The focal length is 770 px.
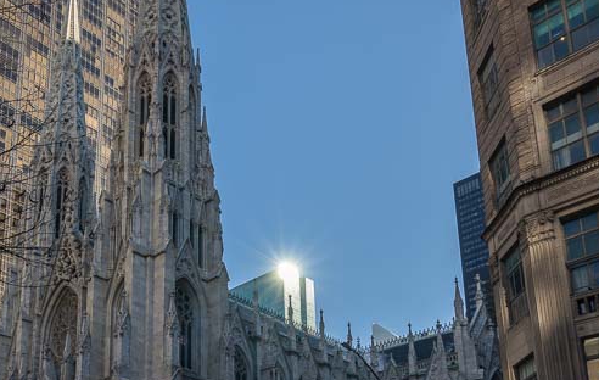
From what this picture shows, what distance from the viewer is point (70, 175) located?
6205 centimetres

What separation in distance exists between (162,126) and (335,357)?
2508 centimetres

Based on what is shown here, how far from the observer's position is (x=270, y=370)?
52.7 m

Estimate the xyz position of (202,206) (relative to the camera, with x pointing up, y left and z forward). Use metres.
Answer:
(-1.16, 6.74, 53.54)

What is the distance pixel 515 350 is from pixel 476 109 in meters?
10.4

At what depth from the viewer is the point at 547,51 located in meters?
26.2

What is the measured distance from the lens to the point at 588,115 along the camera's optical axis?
80.2 feet

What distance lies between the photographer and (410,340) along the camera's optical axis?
70725mm

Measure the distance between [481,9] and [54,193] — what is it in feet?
133

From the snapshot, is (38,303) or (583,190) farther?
(38,303)

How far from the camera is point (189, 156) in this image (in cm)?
5471

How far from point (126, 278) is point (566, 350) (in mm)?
30360

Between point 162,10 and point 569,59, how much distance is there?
40.5m

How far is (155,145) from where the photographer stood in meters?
51.2

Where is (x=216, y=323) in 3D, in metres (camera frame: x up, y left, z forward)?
(-8.63, 5.41, 49.54)

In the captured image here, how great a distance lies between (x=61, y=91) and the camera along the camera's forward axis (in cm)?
6531

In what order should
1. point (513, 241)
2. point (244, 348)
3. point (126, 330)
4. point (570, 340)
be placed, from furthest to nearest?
point (244, 348), point (126, 330), point (513, 241), point (570, 340)

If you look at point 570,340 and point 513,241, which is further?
point 513,241

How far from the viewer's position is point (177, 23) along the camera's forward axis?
59894 mm

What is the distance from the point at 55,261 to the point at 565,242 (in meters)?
41.3

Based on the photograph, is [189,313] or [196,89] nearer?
[189,313]

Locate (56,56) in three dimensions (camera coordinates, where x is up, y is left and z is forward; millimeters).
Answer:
(11777, 21552, 68691)

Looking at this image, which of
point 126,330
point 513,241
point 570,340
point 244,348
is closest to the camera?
point 570,340
